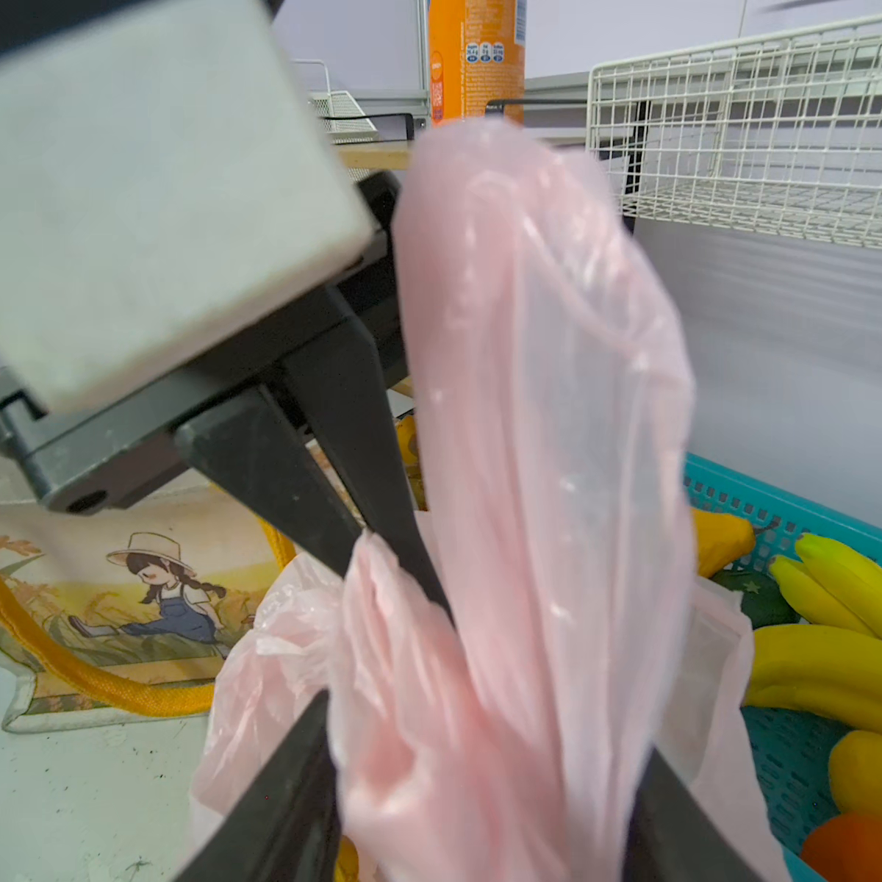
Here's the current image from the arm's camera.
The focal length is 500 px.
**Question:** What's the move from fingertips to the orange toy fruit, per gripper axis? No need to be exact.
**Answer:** 196 millimetres right, 194 millimetres down and 65 millimetres forward, relative to the hand.

